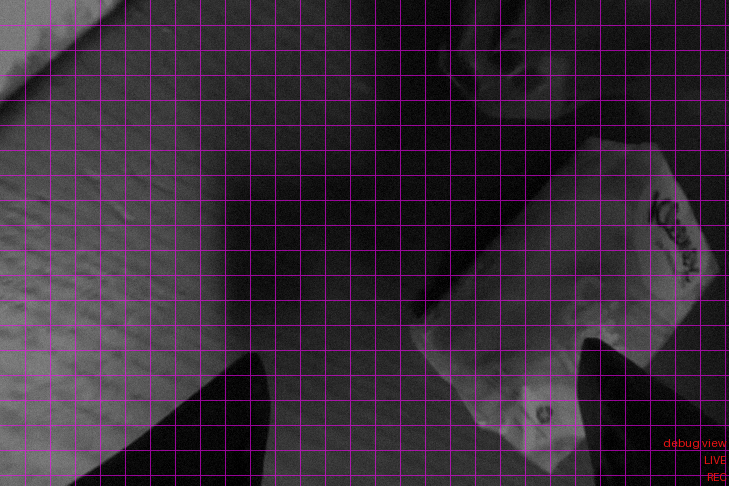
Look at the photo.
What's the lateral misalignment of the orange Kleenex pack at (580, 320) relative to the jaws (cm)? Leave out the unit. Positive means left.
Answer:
-4.1
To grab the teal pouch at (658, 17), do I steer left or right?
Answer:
right
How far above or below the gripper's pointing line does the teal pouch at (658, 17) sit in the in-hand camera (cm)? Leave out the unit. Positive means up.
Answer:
6.8
